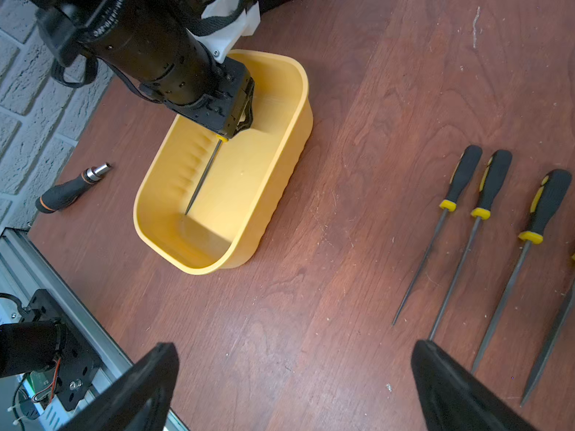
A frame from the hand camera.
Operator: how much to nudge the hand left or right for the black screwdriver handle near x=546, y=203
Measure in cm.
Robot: 20.7 cm right, more or less.
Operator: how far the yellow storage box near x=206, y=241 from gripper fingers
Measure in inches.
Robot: About 10.2 in straight-line.
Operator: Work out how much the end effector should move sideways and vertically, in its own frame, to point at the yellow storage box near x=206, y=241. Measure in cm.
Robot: Move 12.1 cm left and 8.4 cm down.
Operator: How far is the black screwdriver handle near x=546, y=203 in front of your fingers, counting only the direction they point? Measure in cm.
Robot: 12.7 cm.
